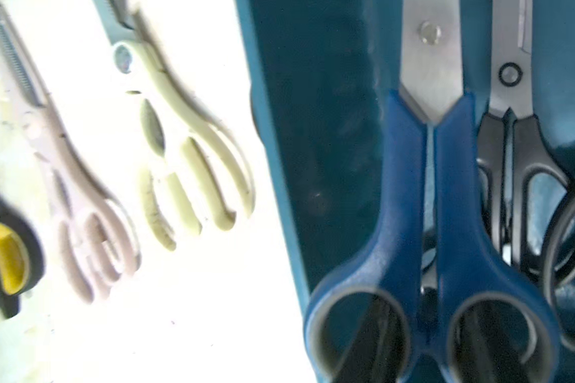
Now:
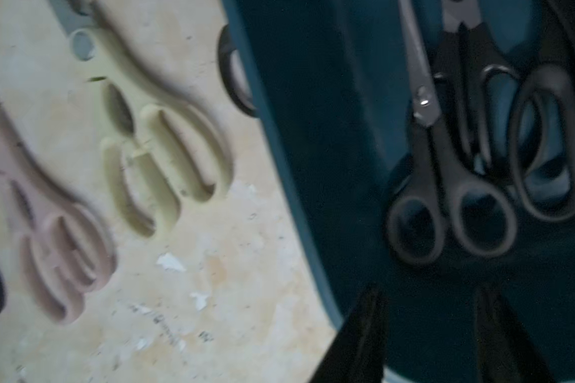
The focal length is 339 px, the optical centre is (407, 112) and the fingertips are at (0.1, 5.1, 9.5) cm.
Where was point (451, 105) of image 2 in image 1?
[487, 194]
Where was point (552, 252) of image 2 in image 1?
[571, 369]
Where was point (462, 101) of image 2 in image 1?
[498, 191]
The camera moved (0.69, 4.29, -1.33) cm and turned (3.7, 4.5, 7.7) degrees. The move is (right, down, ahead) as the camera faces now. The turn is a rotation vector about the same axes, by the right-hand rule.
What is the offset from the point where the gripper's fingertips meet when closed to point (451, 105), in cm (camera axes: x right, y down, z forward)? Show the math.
In image 1: (487, 194)
Lens distortion: small
Corrected for the turn = (487, 194) rotated by (-3.7, -4.5, -7.7) degrees = (472, 206)
Parallax in y = 206 - 105 = 101 px
Pixels from centre = 206 - 112 = 94 px
Depth = (focal length × move down - pixels from centre × move ahead) / parallax = (339 × 4.29 - 94 × (-1.33)) / 101 = (1454.31 - (-125.02)) / 101 = 1579.33 / 101 = 15.6 cm
Right of the camera = (x - centre x) × depth / focal length = (451 - 407) × 15.6 / 339 = 2.0 cm
Down from the camera = (y - centre y) × depth / focal length = (105 - 112) × 15.6 / 339 = -0.3 cm
From the fingertips = (right, down, depth) - fingertips = (2.0, -0.3, 15.6) - (0.1, 5.1, 9.5) = (1.9, -5.4, 6.1) cm
Would the fingertips close on that exact spot? no
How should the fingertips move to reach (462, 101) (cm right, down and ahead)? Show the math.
In image 1: (498, 191)
Lens distortion: small
Corrected for the turn = (498, 191) rotated by (-3.7, -4.5, -7.7) degrees = (482, 201)
Parallax in y = 201 - 101 = 100 px
Pixels from centre = 201 - 112 = 89 px
Depth = (focal length × move down - pixels from centre × move ahead) / parallax = (339 × 4.29 - 89 × (-1.33)) / 100 = (1454.31 - (-118.37)) / 100 = 1572.68 / 100 = 15.7 cm
Right of the camera = (x - centre x) × depth / focal length = (462 - 407) × 15.7 / 339 = 2.5 cm
Down from the camera = (y - centre y) × depth / focal length = (101 - 112) × 15.7 / 339 = -0.5 cm
From the fingertips = (right, down, depth) - fingertips = (2.5, -0.5, 15.7) - (0.1, 5.1, 9.5) = (2.4, -5.6, 6.2) cm
Would the fingertips close on that exact spot? no
